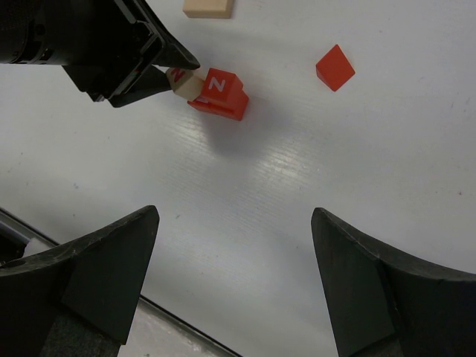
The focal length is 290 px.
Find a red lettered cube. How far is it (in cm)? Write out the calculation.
Location: (222, 89)
Edges: (204, 83), (240, 94)
Apparent size = sqrt((240 - 204)^2 + (94 - 83)^2) = 38 px
Physical size ≈ 3.8 cm
Depth = focal length * physical size / apparent size = 290 * 3.8 / 38 = 29.0 cm
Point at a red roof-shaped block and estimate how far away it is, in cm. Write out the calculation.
Location: (335, 70)
Edges: (323, 81), (346, 58)
Apparent size = sqrt((346 - 323)^2 + (81 - 58)^2) = 33 px
Physical size ≈ 3.2 cm
Depth = focal length * physical size / apparent size = 290 * 3.2 / 33 = 28.1 cm
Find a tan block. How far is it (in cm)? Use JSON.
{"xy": [216, 13], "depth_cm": 34.6}
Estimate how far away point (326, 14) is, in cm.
31.9
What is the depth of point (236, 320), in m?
0.32
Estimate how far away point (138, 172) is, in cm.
37.4
